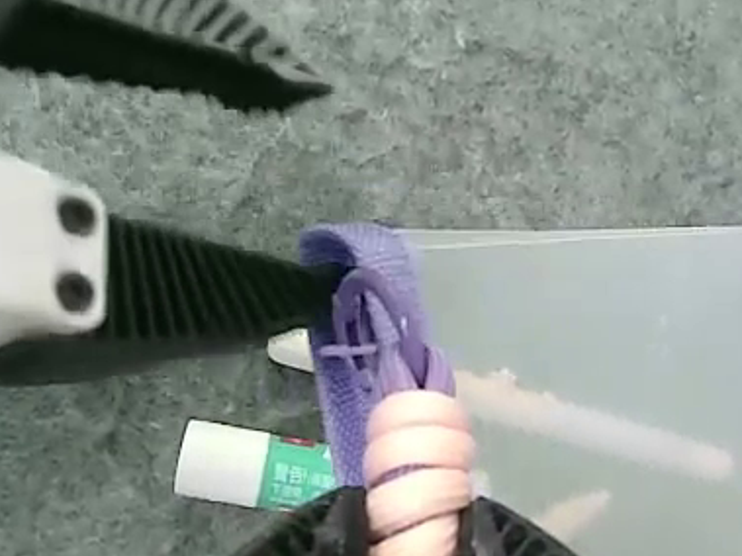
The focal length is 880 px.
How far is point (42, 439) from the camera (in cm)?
22.8
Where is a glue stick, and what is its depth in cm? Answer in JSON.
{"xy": [228, 464], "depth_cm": 22.1}
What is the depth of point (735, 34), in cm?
30.9
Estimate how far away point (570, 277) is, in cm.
27.4
